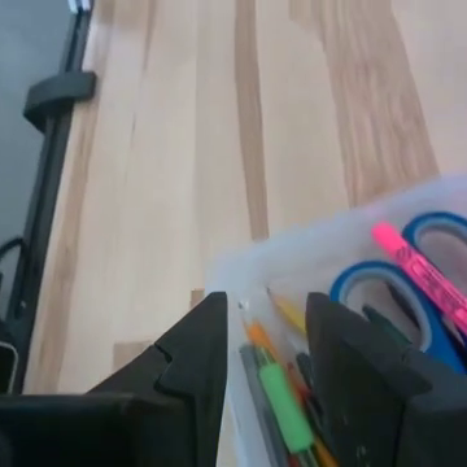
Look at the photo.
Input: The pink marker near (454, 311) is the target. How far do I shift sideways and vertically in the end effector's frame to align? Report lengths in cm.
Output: 7.7 cm to the right; 2.8 cm down
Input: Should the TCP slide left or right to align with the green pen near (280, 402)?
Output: right
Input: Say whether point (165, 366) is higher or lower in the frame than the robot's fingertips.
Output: lower
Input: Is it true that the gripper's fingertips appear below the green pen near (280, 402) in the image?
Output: no
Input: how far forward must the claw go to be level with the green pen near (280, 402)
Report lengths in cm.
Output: 4.7 cm
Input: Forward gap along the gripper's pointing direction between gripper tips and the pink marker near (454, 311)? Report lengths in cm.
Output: 4.6 cm
